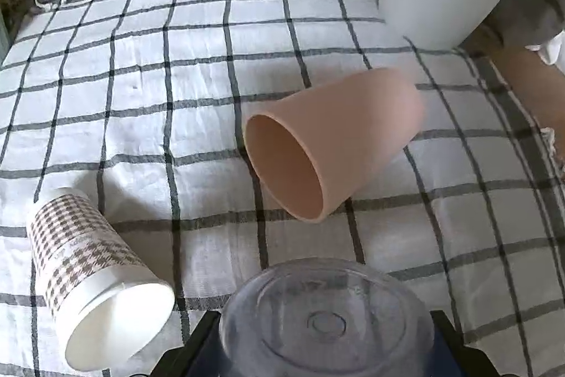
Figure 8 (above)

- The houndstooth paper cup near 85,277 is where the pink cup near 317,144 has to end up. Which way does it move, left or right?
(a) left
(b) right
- a
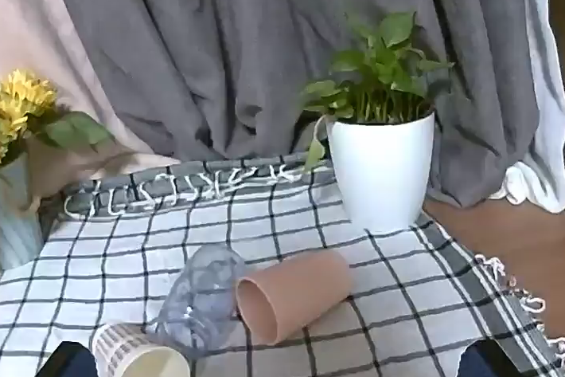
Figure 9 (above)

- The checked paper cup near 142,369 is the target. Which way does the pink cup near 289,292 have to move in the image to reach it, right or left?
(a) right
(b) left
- b
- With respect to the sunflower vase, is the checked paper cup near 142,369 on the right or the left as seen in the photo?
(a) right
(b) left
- a
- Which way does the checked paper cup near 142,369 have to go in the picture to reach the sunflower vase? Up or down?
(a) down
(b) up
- b
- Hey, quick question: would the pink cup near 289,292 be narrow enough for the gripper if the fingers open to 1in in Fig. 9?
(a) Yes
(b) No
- b
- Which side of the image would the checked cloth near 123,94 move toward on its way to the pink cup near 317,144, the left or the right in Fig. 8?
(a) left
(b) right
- b
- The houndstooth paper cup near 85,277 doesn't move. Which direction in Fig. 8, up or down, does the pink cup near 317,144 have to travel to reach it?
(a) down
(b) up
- a
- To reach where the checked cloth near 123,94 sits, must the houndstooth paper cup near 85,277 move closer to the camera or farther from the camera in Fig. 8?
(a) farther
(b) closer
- a
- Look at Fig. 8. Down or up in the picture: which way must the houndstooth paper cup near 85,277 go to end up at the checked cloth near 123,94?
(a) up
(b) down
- a
